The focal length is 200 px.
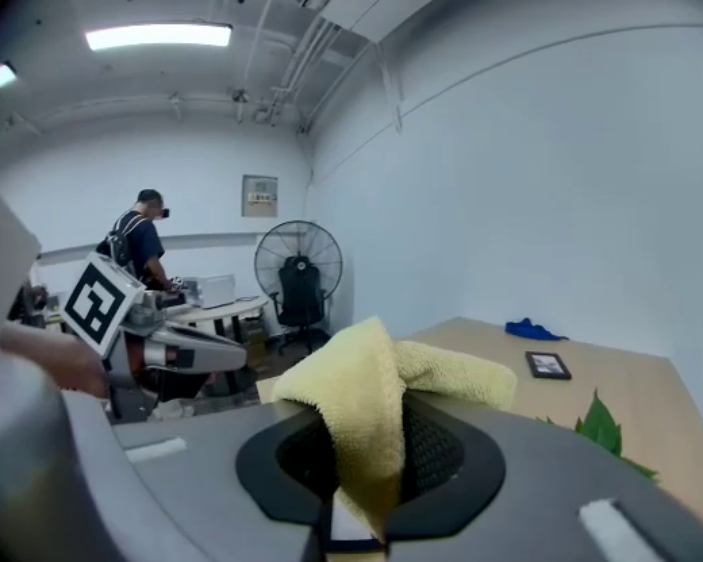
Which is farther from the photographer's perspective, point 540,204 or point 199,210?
point 199,210

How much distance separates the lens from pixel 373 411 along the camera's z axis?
74 mm

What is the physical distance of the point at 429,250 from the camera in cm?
115.5

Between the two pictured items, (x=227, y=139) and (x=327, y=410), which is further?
(x=227, y=139)

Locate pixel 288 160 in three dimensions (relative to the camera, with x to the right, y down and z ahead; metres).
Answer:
(-0.880, -1.629, 2.531)

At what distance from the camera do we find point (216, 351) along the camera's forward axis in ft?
0.602

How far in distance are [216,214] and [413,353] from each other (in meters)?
2.813

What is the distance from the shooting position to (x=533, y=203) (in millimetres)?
630

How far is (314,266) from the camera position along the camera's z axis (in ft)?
6.375

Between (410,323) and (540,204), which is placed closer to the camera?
(540,204)

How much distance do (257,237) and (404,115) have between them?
214.1 centimetres

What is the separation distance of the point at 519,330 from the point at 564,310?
20.8 cm

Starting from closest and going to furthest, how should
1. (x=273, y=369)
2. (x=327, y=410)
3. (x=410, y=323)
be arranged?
(x=327, y=410)
(x=410, y=323)
(x=273, y=369)

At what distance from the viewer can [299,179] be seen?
2634 millimetres

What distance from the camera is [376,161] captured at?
1493 millimetres

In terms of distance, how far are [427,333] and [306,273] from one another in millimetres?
1343

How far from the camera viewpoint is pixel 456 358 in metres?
0.087

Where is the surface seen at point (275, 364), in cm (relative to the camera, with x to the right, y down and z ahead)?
(-81.8, 86.4, 202.2)

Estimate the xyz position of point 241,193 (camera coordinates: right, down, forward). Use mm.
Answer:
(-1380, -1072, 2321)

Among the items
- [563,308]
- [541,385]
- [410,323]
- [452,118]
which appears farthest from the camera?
[410,323]

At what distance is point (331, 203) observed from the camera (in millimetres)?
2193

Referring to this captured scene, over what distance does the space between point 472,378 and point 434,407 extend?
0.092 feet

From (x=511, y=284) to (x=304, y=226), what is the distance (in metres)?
1.655
